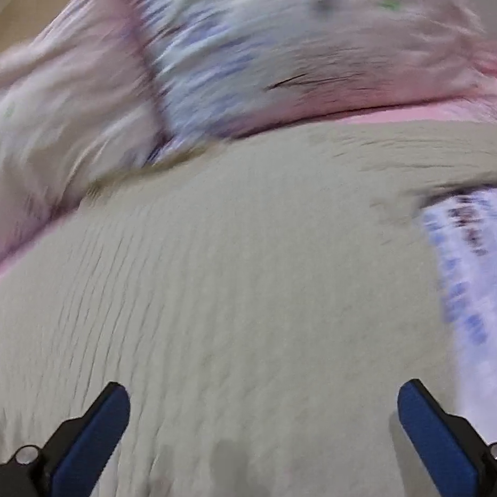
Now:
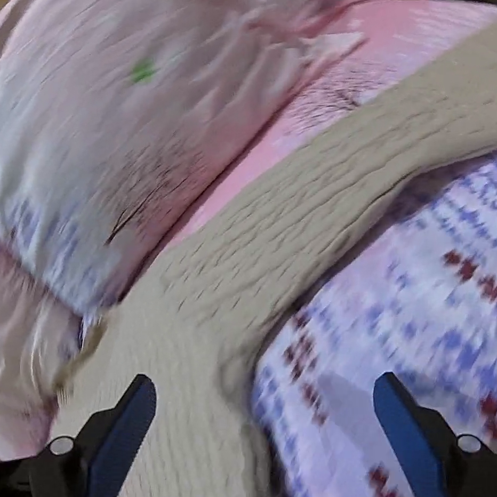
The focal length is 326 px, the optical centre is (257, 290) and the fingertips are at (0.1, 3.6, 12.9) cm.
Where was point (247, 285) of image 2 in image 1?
[419, 166]
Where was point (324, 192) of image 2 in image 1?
[489, 149]
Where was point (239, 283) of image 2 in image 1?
[410, 163]
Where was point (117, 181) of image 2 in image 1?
[319, 51]
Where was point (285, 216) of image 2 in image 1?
[456, 147]
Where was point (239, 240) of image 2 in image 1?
[411, 142]
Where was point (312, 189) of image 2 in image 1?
[479, 144]
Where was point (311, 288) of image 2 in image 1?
[474, 188]
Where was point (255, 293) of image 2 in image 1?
[427, 171]
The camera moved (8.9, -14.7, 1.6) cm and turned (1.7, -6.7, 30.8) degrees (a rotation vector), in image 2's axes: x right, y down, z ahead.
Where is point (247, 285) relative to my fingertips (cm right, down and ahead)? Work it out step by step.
Match in image 1: (419, 166)
Lens distortion: too large to triangulate
Estimated depth ≈ 18.6 cm
Right of the camera = (x - centre x) * depth / focal length = (247 - 257) * 18.6 / 326 = -0.6 cm
Down from the camera = (y - centre y) * depth / focal length = (285 - 290) * 18.6 / 326 = -0.3 cm
From the fingertips = (right, down, depth) - fingertips = (-0.6, -0.3, 18.6) - (0.1, 3.6, 12.9) = (-0.7, -3.9, 5.7) cm
Would closing now pinch that exact spot? no
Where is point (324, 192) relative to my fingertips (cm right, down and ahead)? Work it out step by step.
Match in image 1: (489, 149)
Lens distortion: too large to triangulate
Estimated depth ≈ 17.5 cm
Right of the camera ≈ 3.8 cm
Down from the camera ≈ -5.5 cm
From the fingertips = (right, down, depth) - fingertips = (3.8, -5.5, 17.5) - (0.1, 3.6, 12.9) = (3.7, -9.1, 4.6) cm
Would closing now pinch that exact spot? no
